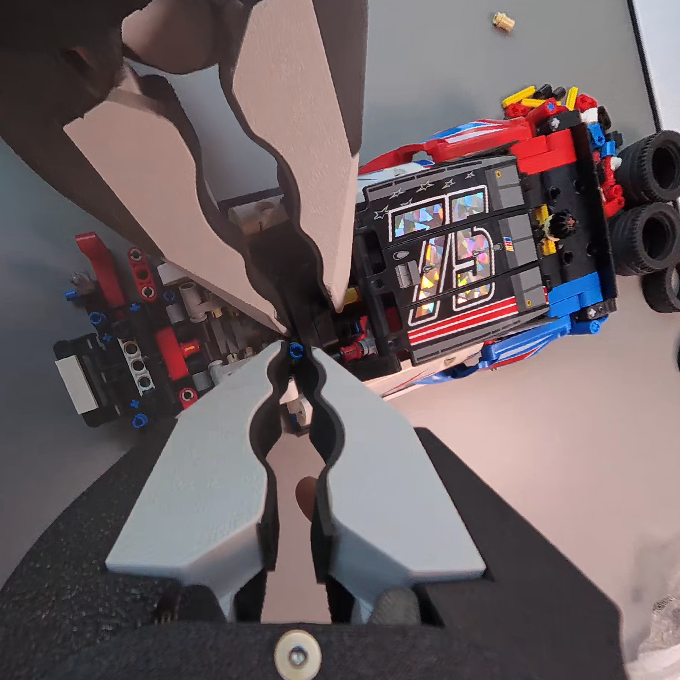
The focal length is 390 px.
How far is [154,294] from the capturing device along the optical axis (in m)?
0.166

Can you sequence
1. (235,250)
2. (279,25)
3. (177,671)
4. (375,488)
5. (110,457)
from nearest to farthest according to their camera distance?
(177,671)
(375,488)
(279,25)
(235,250)
(110,457)

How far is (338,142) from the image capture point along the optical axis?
119mm

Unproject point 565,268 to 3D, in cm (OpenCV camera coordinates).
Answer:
(11.2, -3.4, 21.8)

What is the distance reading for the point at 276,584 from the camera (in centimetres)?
20.5

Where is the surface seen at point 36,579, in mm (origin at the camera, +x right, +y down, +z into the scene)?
(-48, 38, 53)

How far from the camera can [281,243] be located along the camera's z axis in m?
0.165

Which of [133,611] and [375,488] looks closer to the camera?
[133,611]

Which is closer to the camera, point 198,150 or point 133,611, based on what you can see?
point 133,611

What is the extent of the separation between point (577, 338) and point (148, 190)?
0.280m

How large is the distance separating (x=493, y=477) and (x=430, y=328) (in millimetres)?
149

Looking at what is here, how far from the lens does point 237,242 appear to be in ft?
0.440

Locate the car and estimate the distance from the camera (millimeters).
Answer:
(453,261), 169 millimeters

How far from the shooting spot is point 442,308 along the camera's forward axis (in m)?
0.166

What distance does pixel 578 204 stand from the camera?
22.3cm

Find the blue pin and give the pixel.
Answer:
(295, 349)

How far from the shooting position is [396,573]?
2.41 inches

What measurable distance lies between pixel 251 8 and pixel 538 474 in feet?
0.947

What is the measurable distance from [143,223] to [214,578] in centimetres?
10.0
